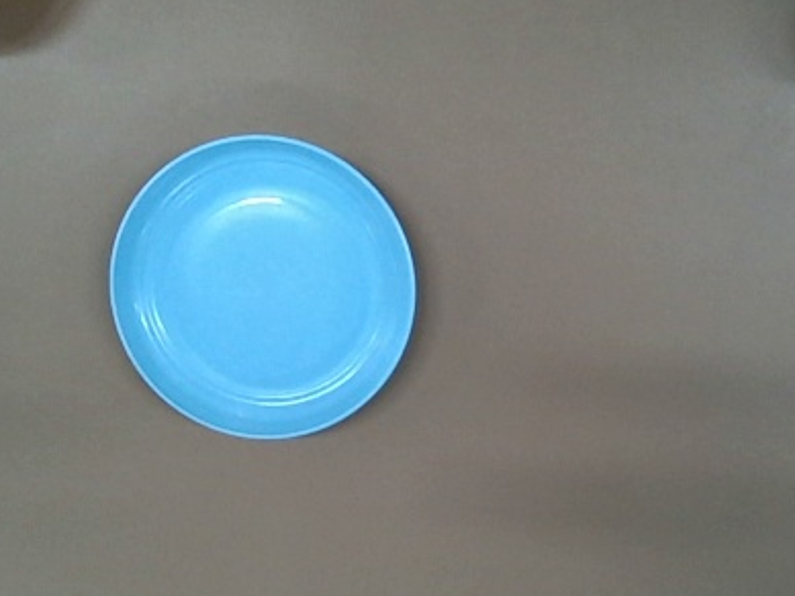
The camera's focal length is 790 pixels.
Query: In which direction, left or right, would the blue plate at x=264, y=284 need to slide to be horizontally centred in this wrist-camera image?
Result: right
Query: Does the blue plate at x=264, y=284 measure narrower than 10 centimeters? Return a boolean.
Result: False
